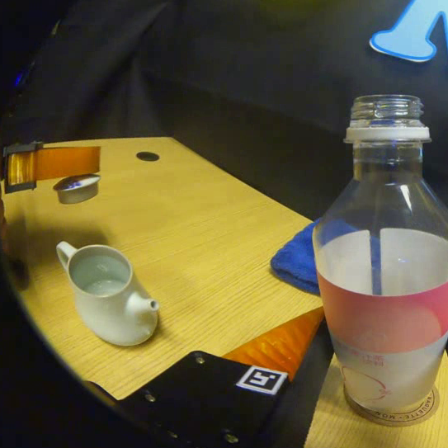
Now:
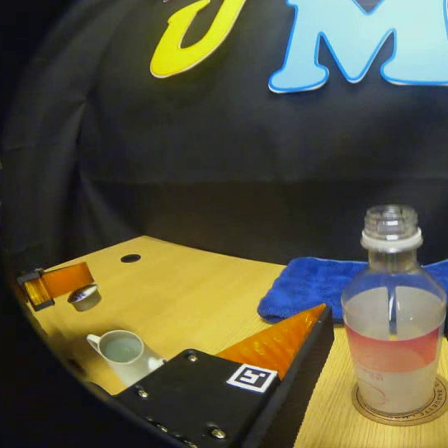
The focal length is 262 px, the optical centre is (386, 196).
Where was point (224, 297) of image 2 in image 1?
[235, 231]
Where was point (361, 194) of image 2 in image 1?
hidden
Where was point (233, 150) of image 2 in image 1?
[305, 91]
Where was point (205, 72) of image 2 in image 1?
[308, 6]
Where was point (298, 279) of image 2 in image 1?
hidden
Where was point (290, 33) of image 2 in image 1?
[411, 1]
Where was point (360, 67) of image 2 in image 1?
out of view
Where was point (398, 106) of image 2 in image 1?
out of view
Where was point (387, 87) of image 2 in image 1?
out of view
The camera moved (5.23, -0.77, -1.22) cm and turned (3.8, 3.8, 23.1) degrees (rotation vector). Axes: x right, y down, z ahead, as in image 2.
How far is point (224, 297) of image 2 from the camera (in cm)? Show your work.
In image 1: (235, 231)
Lens distortion: too large to triangulate
Estimated depth ≈ 32.5 cm
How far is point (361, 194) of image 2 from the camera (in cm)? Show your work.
In image 1: hidden, so can't triangulate
Estimated depth ≈ 42.9 cm
